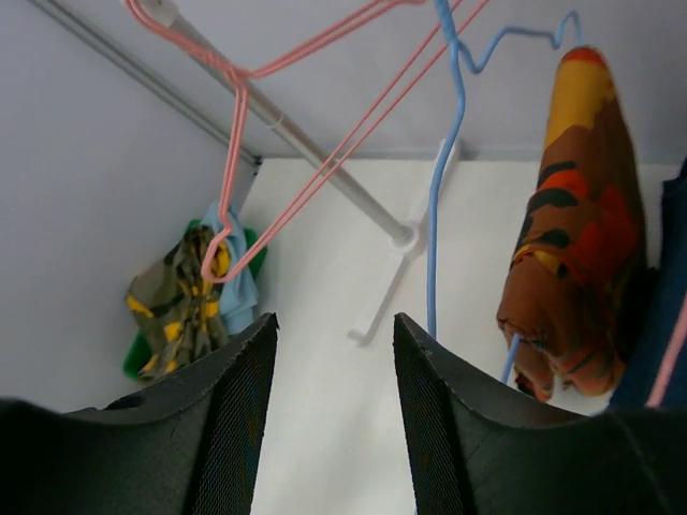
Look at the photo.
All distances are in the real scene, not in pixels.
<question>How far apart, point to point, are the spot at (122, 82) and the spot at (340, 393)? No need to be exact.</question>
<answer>0.72 m</answer>
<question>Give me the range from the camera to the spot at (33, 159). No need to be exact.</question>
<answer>0.73 m</answer>
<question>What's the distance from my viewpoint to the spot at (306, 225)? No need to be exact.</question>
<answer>0.84 m</answer>
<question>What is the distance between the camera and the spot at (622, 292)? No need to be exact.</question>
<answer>0.33 m</answer>
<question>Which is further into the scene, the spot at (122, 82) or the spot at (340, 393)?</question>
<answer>the spot at (122, 82)</answer>
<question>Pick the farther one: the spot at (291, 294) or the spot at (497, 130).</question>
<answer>the spot at (291, 294)</answer>
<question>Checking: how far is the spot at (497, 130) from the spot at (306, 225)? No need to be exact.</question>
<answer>0.39 m</answer>
